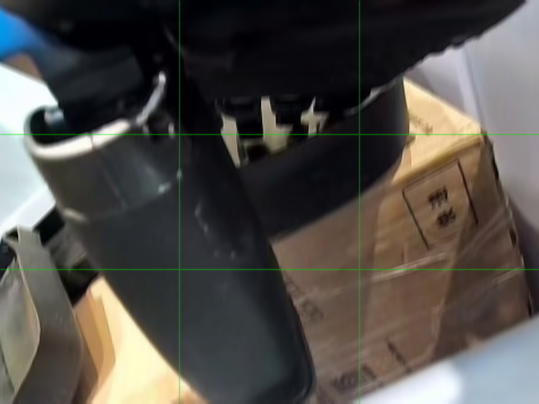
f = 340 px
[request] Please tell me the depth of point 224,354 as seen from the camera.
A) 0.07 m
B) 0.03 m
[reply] A
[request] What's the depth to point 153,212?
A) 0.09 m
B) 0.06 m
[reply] B
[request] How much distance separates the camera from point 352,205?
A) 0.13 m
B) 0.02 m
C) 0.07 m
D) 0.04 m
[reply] A
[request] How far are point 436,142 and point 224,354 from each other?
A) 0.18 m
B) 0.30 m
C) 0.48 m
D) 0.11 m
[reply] D
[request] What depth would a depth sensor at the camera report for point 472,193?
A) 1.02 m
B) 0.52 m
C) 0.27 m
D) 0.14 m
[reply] D
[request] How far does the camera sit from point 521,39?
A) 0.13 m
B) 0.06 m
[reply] A
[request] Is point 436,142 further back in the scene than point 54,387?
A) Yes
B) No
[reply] B
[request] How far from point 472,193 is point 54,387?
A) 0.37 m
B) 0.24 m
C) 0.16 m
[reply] B
